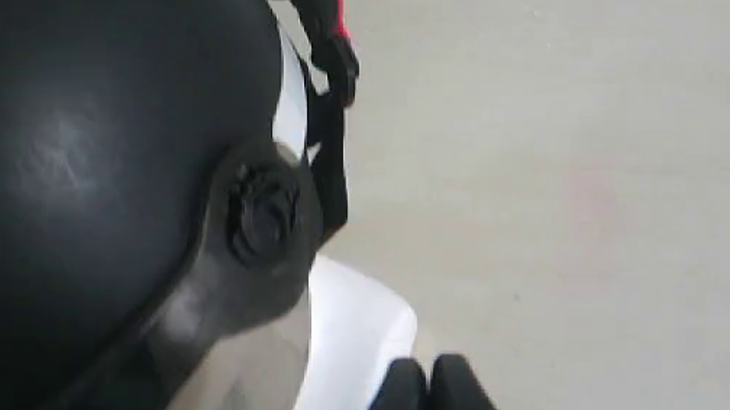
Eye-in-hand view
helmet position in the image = (97,115)
